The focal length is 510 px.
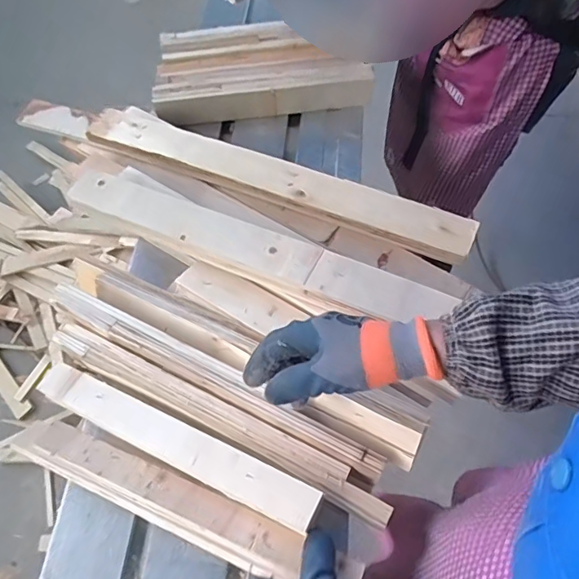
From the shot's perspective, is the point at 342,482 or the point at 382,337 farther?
the point at 342,482

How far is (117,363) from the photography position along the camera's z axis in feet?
1.842

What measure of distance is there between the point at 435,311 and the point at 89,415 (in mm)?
385

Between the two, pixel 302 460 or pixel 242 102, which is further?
pixel 242 102

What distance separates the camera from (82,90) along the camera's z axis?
211.0 cm

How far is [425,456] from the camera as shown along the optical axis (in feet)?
4.044

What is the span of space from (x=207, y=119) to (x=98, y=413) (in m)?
0.492

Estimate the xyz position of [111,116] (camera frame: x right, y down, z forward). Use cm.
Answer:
(-26.4, -25.7, 75.6)

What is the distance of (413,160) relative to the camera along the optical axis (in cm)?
102.9

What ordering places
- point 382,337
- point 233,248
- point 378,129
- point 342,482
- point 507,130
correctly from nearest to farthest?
1. point 382,337
2. point 342,482
3. point 233,248
4. point 507,130
5. point 378,129

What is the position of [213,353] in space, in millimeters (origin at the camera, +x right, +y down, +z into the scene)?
(-85, 71, 567)

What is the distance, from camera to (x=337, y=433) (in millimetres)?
503

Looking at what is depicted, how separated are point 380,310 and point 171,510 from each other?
0.289m

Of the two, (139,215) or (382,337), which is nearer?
(382,337)

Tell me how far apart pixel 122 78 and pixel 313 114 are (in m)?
1.514

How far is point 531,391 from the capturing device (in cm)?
38.4

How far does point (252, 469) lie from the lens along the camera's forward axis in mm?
489

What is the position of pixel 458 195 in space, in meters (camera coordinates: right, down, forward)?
(0.334, -0.186, 1.006)

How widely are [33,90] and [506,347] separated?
2325mm

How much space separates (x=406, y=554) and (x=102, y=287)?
1.600 feet

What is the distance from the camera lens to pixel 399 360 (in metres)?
0.396

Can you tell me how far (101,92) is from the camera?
2039 mm

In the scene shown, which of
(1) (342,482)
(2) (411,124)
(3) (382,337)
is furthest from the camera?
(2) (411,124)
